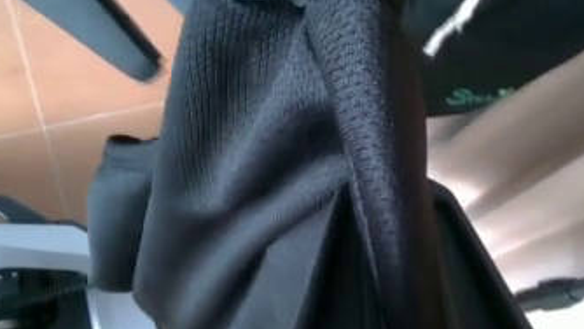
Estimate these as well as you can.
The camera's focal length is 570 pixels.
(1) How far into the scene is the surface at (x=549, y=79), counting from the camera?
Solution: 80.1 cm
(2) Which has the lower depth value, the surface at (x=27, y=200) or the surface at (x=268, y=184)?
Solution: the surface at (x=268, y=184)
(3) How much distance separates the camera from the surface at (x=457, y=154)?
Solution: 111.7 cm
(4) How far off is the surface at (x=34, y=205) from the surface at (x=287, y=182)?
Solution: 116.5 cm
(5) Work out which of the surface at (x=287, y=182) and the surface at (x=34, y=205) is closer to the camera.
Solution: the surface at (x=287, y=182)
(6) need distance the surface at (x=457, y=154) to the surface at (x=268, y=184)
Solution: 103.2 cm
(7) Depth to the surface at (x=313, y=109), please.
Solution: 12.6 cm
